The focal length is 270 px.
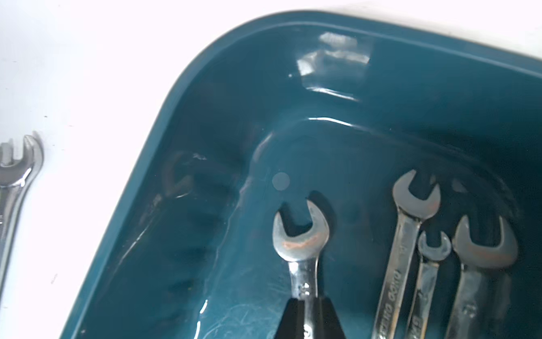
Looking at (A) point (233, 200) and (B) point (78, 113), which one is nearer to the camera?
(A) point (233, 200)

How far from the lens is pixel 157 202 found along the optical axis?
11.0cm

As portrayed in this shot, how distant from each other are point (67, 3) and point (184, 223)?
0.676 ft

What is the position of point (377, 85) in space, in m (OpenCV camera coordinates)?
(0.044, -0.032, 0.107)

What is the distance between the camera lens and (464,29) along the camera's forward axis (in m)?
0.14

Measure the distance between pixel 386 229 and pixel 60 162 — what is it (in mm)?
208

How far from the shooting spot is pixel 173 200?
118 mm

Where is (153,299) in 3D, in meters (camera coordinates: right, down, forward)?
(-0.049, 0.051, 0.126)

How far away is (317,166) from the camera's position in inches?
5.64

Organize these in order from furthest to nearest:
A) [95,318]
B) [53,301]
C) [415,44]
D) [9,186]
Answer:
1. [9,186]
2. [53,301]
3. [95,318]
4. [415,44]

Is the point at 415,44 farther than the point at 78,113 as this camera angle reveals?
No

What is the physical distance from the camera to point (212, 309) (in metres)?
0.15

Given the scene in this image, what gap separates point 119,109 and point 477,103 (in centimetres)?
20.3

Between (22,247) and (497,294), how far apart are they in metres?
0.27

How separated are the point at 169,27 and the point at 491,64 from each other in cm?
19.2

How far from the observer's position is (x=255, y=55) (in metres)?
0.10

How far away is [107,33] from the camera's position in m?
0.21

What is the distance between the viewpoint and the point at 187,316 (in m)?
0.15

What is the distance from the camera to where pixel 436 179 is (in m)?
0.13

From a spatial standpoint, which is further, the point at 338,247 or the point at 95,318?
the point at 338,247

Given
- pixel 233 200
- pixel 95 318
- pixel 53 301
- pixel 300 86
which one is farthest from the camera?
pixel 53 301

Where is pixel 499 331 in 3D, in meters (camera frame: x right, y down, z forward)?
(0.102, 0.067, 0.113)

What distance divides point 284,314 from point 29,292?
0.591 ft
